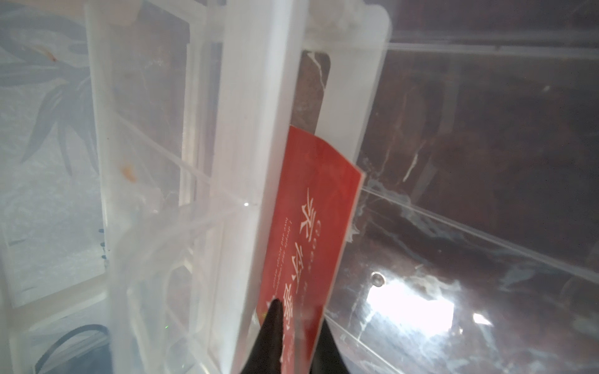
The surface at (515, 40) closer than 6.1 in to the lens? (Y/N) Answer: Y.
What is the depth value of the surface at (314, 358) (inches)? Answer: 2.6
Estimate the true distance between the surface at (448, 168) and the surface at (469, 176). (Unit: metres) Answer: 0.008
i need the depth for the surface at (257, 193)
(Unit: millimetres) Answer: 66
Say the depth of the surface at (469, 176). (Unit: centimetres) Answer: 9.0
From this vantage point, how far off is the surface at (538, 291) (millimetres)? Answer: 82
